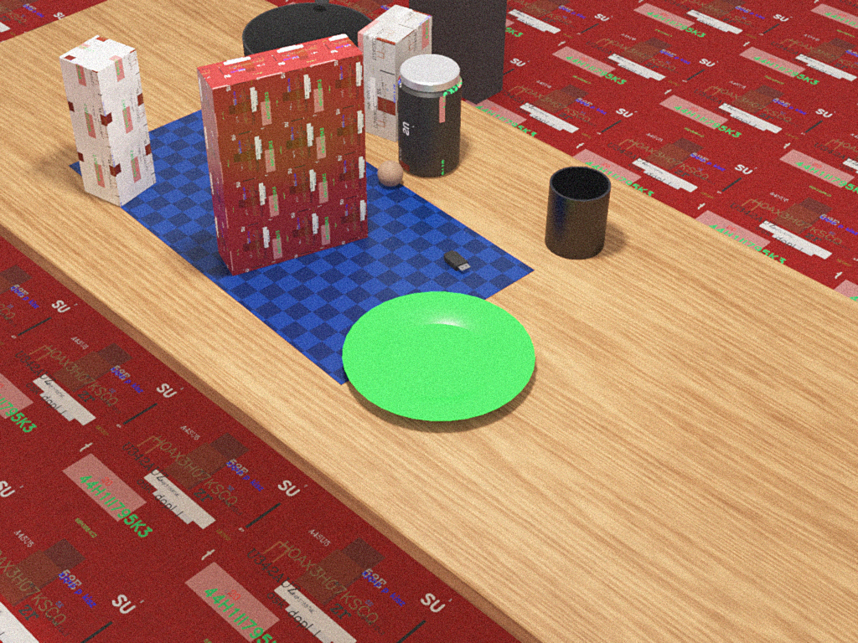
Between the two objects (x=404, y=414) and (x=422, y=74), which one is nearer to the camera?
(x=404, y=414)

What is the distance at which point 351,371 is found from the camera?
153.7cm

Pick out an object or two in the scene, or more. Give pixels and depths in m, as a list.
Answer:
- ball (390, 173): 1.822 m
- box (386, 61): 1.856 m

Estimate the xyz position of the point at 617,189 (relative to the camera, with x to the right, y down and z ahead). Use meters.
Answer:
(0.264, -0.185, 1.849)

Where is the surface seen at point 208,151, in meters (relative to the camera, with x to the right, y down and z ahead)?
(-0.271, -0.209, 1.618)

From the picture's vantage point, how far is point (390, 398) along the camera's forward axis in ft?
4.939

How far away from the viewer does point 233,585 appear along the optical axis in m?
2.098

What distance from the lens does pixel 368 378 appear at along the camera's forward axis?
153.2 cm

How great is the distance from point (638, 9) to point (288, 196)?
2.192 meters

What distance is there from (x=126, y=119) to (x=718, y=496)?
2.985 feet

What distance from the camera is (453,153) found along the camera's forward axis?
1855 millimetres

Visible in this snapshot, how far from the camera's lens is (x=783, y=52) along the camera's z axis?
3422 mm

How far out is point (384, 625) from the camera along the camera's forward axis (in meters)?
2.042

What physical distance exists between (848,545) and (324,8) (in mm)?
1136

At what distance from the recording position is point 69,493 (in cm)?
224.2

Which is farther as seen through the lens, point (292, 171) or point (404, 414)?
point (292, 171)

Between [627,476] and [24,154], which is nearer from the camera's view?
[627,476]

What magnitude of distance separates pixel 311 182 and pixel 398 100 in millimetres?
234
